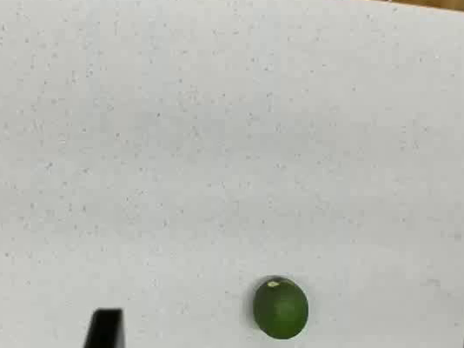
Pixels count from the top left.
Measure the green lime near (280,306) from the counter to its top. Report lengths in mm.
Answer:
47
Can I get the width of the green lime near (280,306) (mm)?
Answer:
55
